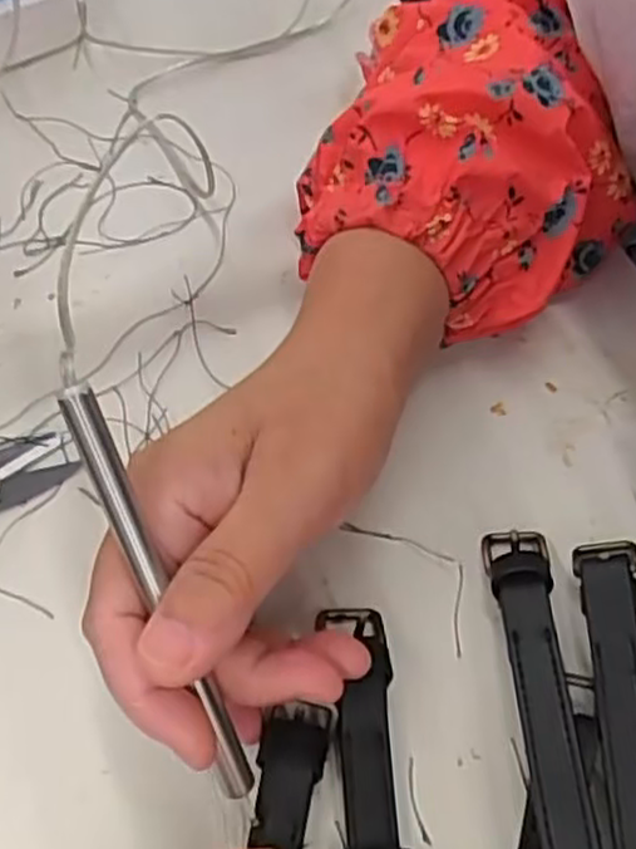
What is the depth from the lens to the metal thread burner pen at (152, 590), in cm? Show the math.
Opposite edges: (71, 387), (244, 797)
True size across the view ≈ 11.7 cm
Size in pixels = √((244 − 71)² + (797 − 387)²) = 445 px
Focal length ≈ 880 px
Depth = focal length × true size / size in pixels = 880 × 11.7 / 445 = 23.1 cm
